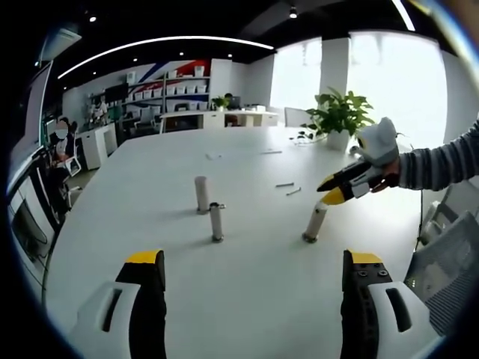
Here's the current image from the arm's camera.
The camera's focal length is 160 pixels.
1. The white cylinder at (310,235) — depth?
About 8.8 in
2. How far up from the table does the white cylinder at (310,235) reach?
About 2.5 in
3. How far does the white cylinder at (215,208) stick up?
About 2.5 in
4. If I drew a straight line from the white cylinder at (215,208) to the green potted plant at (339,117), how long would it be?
About 31.5 in
